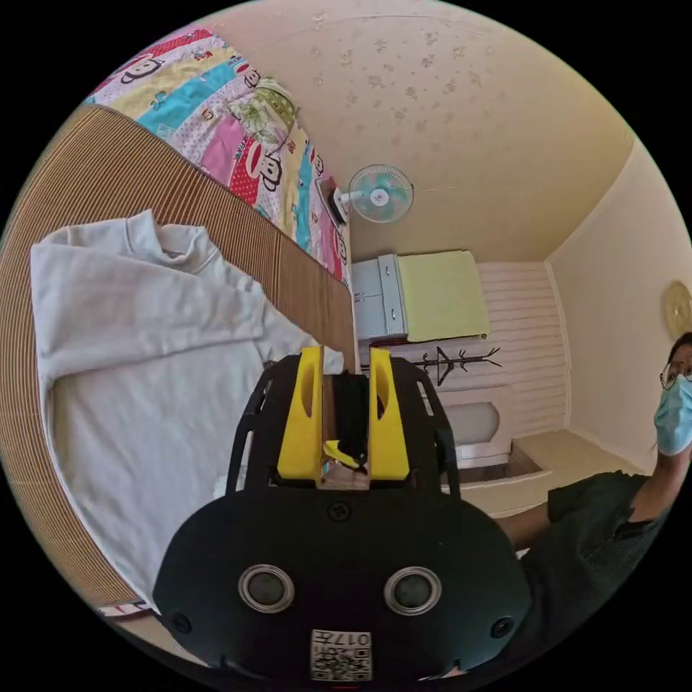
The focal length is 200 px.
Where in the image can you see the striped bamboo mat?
[86,166]

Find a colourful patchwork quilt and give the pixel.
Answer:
(216,108)

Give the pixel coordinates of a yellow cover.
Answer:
(418, 295)

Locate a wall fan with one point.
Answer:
(378, 193)

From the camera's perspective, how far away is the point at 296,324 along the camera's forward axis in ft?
2.212

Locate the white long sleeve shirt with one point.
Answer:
[144, 389]

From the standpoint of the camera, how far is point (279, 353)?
55.6 centimetres
